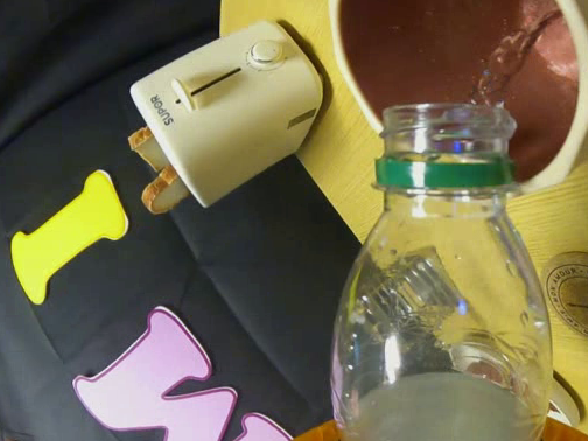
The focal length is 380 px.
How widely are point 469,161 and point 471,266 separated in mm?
26

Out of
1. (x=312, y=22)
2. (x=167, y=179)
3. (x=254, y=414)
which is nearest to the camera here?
(x=312, y=22)

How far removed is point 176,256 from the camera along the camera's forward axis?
658 millimetres

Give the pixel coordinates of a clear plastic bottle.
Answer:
(441, 343)

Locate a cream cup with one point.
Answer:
(505, 34)

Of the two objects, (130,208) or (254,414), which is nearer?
(254,414)

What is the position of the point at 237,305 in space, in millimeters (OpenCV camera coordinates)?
(-102, 155, 628)

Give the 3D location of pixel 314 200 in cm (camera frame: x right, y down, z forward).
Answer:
(3.4, -4.0, 66.3)

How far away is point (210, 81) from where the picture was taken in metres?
0.32

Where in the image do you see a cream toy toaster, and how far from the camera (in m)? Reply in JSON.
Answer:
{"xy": [228, 110], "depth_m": 0.320}

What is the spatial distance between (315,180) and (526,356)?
546 mm

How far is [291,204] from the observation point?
0.66 meters

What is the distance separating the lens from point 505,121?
0.07 metres

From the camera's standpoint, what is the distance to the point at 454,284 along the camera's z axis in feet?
0.24

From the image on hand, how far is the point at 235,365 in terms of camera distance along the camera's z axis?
606mm

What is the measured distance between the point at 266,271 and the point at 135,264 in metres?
0.25

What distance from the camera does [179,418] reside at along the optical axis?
0.59m

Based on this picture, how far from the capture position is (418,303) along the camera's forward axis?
76mm

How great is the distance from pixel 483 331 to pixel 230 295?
1.943ft
